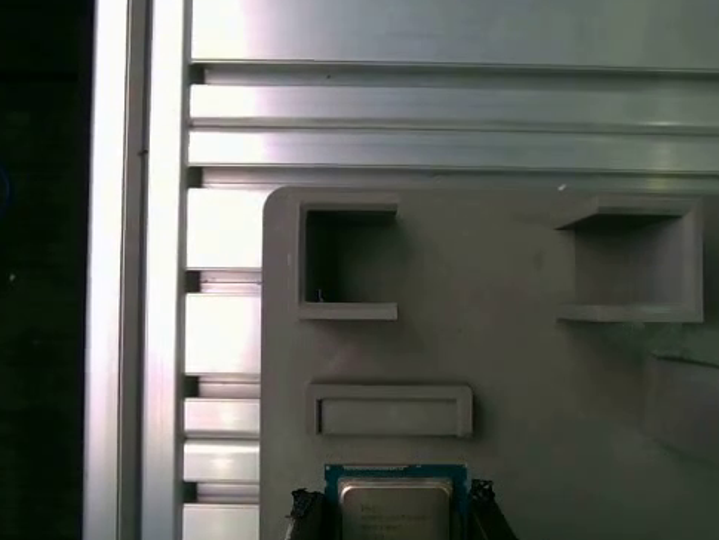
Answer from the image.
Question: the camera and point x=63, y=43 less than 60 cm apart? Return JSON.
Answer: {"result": false}

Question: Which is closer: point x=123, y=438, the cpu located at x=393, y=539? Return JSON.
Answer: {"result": "cpu located at x=393, y=539"}

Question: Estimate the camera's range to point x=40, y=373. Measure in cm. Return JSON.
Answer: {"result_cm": 107.7}

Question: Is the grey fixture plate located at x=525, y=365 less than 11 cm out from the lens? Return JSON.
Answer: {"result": false}

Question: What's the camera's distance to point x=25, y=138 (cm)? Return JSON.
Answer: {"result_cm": 110.1}

